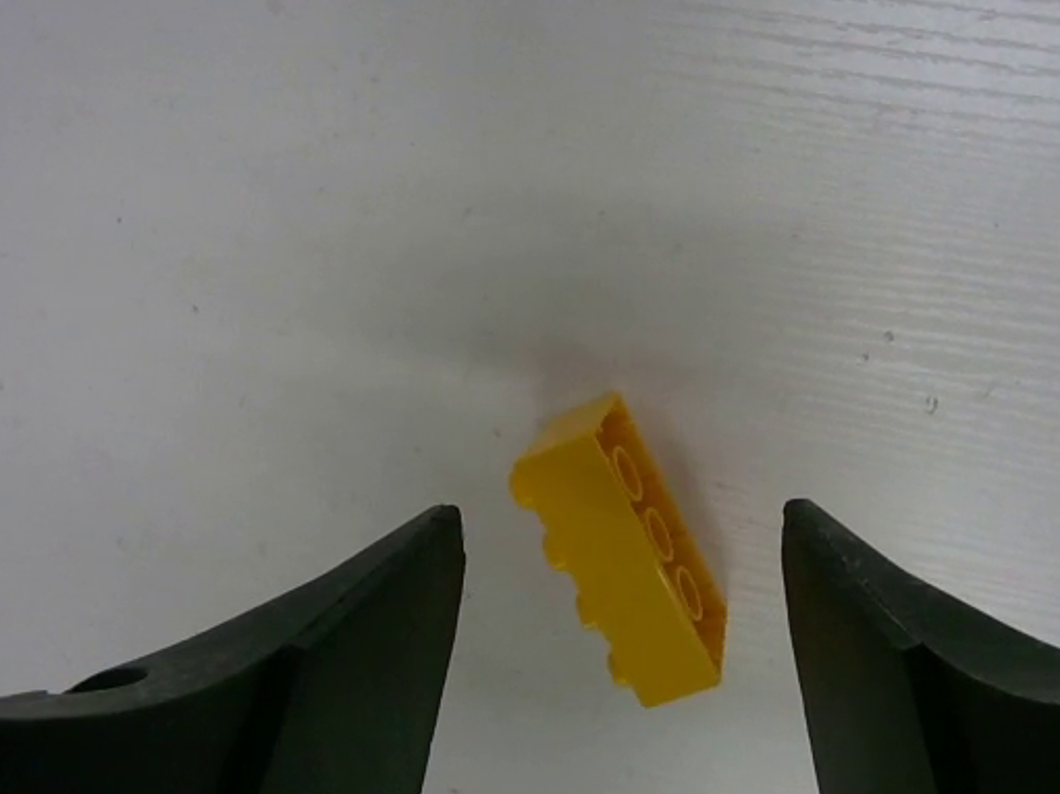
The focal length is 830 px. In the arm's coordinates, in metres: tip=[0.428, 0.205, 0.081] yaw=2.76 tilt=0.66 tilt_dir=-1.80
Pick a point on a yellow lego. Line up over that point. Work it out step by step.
Yellow lego: pixel (589, 479)
Going straight down, the gripper lands at: (640, 478)
Offset right in the image ≈ -0.009 m
Offset up in the image ≈ 0.002 m
Image right, in the arm's axes = (cos(yaw), sin(yaw)) = (cos(2.76), sin(2.76)) = (-0.928, 0.372)
Image up, in the arm's axes = (-sin(yaw), cos(yaw)) = (-0.372, -0.928)
Move = offset right * image right + offset up * image up = -0.009 * (-0.928, 0.372) + 0.002 * (-0.372, -0.928) = (0.008, -0.005) m
Goal = tip + move = (0.428, 0.205) + (0.008, -0.005) = (0.436, 0.200) m
Distance to move = sqrt(0.008^2 + (-0.005)^2) = 0.009 m
Lined up to begin with (within 0.02 m)? 0.009 < 0.02, so yes
